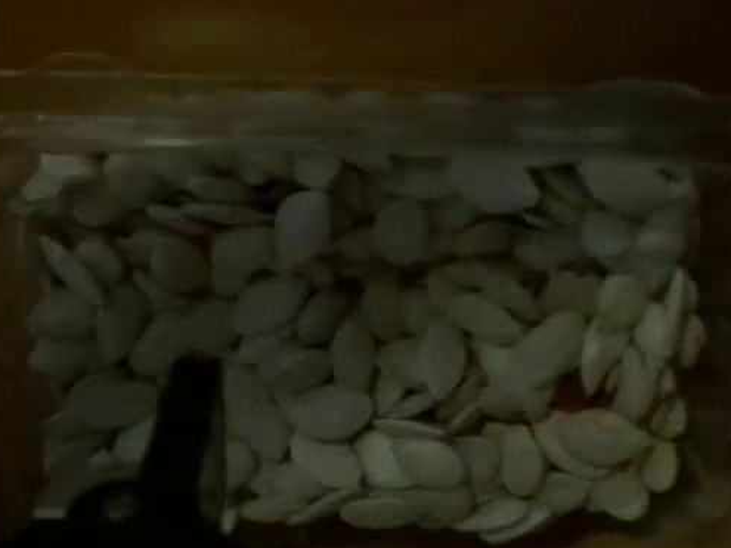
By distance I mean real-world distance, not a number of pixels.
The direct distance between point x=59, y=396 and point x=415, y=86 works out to 113 millimetres.
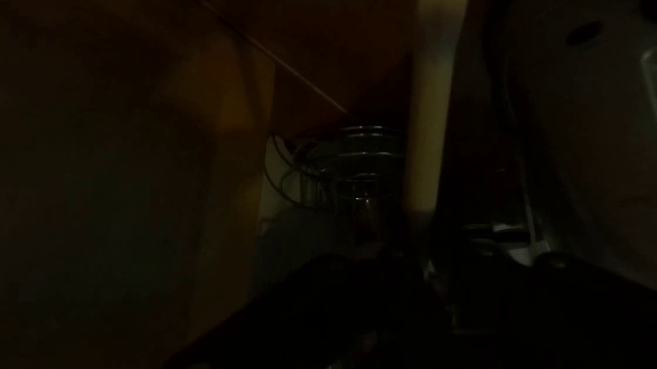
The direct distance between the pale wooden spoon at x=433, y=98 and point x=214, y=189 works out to 151 millimetres.
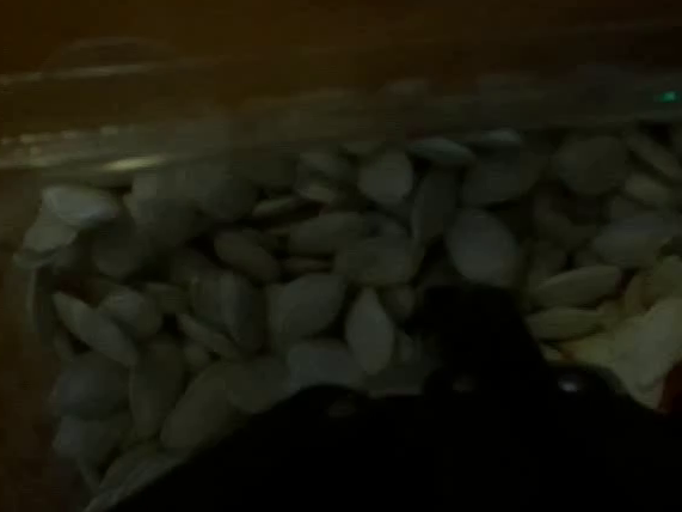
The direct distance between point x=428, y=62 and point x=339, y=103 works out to 22 millimetres.
